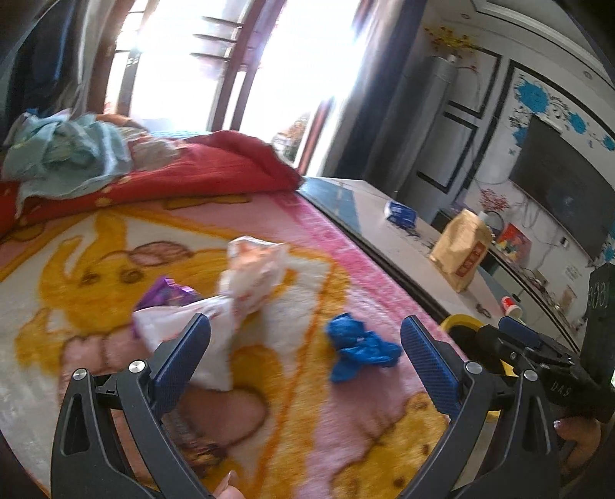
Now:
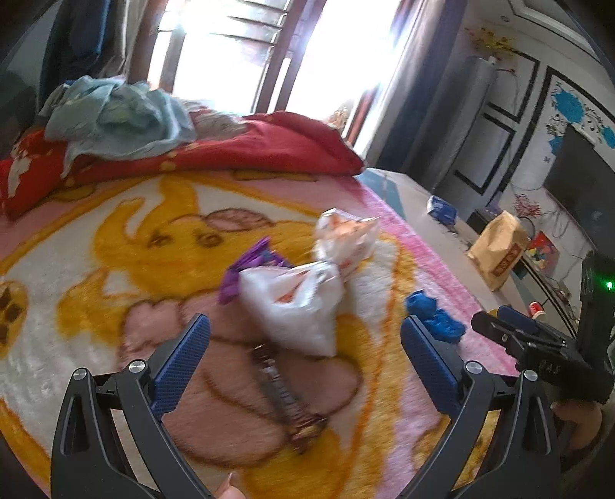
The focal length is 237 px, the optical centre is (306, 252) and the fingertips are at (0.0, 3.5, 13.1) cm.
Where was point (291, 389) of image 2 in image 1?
[189, 420]
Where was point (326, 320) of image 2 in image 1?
[215, 357]
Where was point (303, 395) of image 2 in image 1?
[199, 426]
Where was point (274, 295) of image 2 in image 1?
[164, 334]
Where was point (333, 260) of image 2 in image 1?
[232, 293]
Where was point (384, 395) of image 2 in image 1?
[295, 428]
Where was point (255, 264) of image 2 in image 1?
[158, 301]
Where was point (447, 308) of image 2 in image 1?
[382, 328]
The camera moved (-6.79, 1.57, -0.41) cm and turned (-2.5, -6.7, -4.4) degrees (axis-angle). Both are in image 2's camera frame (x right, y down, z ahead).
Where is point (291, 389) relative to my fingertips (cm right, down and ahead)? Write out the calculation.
In image 1: (189, 420)
Lens distortion: too large to triangulate
Depth ≈ 15.0 cm
Right of the camera ≈ -1.1 cm
Down from the camera ≈ 9.9 cm
From the fingertips = (right, down, depth) - fingertips = (-1.1, 9.9, 15.0) - (0.0, 3.5, 13.1) = (-1.1, 6.4, 1.9) cm
Would the fingertips close on that exact spot? no
